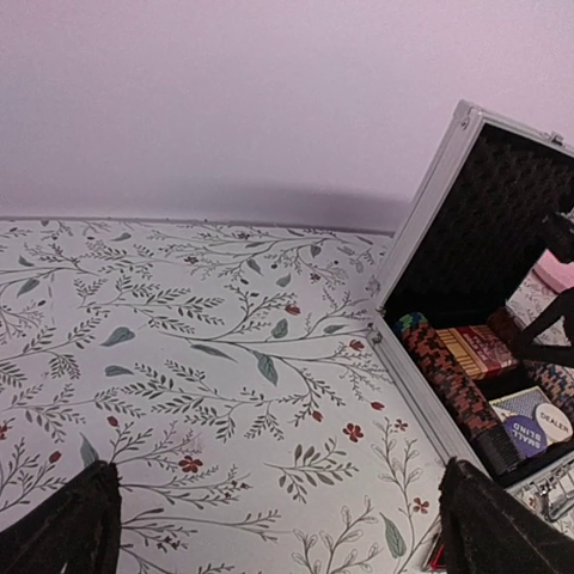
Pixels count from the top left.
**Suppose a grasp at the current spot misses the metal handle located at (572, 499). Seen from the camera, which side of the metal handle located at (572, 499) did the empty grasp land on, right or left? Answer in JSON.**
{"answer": "left"}

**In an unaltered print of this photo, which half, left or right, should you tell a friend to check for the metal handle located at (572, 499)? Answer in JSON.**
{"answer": "right"}

